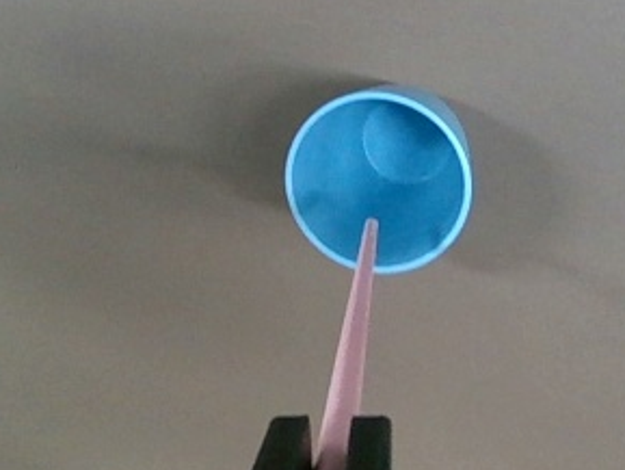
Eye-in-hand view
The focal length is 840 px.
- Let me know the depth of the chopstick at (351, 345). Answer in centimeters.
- 20.5 cm.
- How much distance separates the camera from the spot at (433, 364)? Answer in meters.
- 0.482 m.
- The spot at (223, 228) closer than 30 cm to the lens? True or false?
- False.
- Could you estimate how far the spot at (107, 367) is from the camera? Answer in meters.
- 0.536 m.
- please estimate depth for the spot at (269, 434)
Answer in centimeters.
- 15.7 cm.
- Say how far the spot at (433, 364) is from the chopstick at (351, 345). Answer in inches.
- 11.3 in.
